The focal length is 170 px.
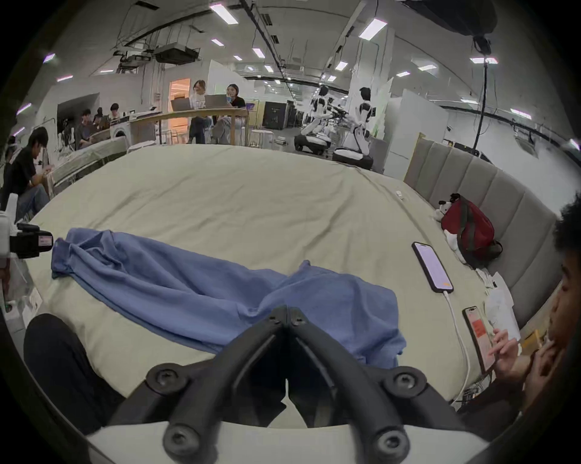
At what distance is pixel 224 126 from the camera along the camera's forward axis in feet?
6.748

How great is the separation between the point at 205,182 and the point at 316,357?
0.541 meters

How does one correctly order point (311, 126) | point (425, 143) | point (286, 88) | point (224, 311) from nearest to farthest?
point (224, 311) → point (425, 143) → point (311, 126) → point (286, 88)

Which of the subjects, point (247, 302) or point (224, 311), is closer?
point (224, 311)

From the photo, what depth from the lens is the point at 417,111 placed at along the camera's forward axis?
1.860m

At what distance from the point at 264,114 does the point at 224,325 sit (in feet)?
27.644

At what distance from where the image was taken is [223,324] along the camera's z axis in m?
0.160

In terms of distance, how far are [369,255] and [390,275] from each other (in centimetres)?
6.0

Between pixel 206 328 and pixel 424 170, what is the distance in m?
1.169

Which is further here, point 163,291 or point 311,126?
point 311,126

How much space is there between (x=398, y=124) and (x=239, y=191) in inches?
120.43

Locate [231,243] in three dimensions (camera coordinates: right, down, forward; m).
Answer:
(-0.104, 0.020, 0.290)

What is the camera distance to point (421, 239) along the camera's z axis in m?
0.417

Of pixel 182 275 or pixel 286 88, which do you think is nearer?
pixel 182 275

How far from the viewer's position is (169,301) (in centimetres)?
16.2

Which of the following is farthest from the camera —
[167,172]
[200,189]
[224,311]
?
[167,172]

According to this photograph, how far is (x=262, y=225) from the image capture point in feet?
1.141

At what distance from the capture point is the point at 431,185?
0.710 meters

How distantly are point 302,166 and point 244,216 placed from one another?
0.506 m

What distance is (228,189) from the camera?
17.97 inches

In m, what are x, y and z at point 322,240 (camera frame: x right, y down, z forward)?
(0.064, 0.017, 0.341)

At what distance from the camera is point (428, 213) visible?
1.964 feet

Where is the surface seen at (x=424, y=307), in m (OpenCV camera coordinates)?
(0.244, 0.138, 0.233)
